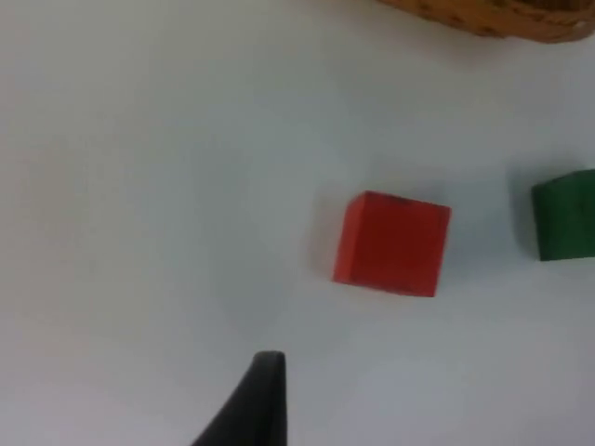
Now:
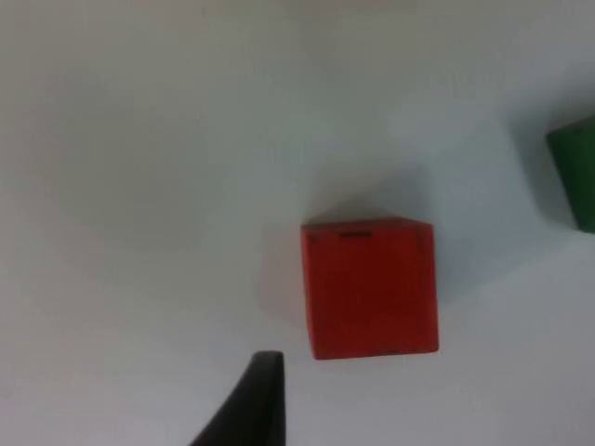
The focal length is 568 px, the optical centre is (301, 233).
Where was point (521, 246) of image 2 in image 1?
[499, 263]
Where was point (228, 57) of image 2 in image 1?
[328, 78]
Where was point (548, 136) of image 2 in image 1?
[533, 188]
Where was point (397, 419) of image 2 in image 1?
[382, 370]
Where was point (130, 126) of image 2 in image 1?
[248, 104]
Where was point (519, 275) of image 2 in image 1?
[494, 284]
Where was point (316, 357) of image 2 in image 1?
[350, 280]
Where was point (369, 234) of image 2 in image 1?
[408, 203]
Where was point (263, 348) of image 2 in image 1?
[296, 288]
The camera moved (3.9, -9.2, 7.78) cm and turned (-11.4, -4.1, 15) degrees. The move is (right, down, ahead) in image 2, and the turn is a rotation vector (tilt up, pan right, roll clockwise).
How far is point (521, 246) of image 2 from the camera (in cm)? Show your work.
In image 1: (499, 263)
Lens distortion: small
With the camera's turn undone = (499, 263) rotated by (11.4, 4.1, -15) degrees = (536, 89)
Shift in y = 89 - 246 = -157 px
Pixels from centre = 89 - 233 = -144 px
Depth = (focal length * move down - pixels from centre * move ahead) / shift = (568 * (-9.2) - (-144) * 7.78) / (-157) = (-5225.6 - (-1120.32)) / (-157) = -4105.28 / (-157) = 26.1 cm
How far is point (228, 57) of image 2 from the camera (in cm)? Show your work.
In image 1: (328, 78)
Lens distortion: small
With the camera's turn undone = (328, 78) rotated by (11.4, 4.1, -15) degrees = (312, -59)
Shift in y = -59 - 57 = -116 px
Pixels from centre = -59 - 233 = -292 px
Depth = (focal length * move down - pixels from centre * move ahead) / shift = (568 * (-9.2) - (-292) * 7.78) / (-116) = (-5225.6 - (-2271.76)) / (-116) = -2953.84 / (-116) = 25.5 cm
